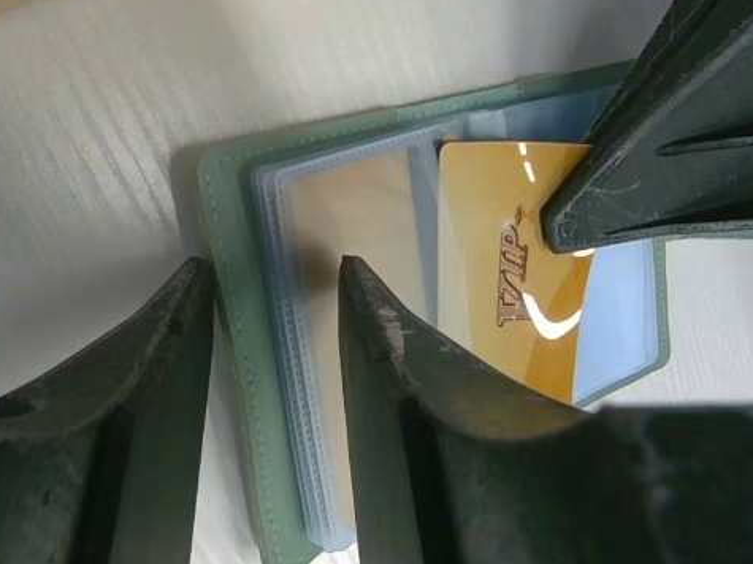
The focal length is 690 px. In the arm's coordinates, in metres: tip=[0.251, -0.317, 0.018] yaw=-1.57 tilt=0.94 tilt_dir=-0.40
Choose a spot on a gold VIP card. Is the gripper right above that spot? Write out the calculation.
Gold VIP card: at (522, 295)
Going straight down, the gripper lands at: (268, 270)
Error right in the image ≈ 0.075 m
Error up in the image ≈ -0.013 m
Image right, in the arm's axes = (cos(yaw), sin(yaw)) = (cos(-1.57), sin(-1.57)) = (0.001, -1.000)
Image up, in the arm's axes = (-sin(yaw), cos(yaw)) = (1.000, 0.001)
Move = error right · image right + error up · image up = 0.075 · (0.001, -1.000) + (-0.013) · (1.000, 0.001) = (-0.013, -0.075) m
Goal = tip + move = (0.251, -0.317) + (-0.013, -0.075) = (0.238, -0.392) m
Distance to move = √((-0.013)² + (-0.075)²) = 0.076 m
Lined up (within 0.02 m)? 0.076 ≥ 0.02, so no
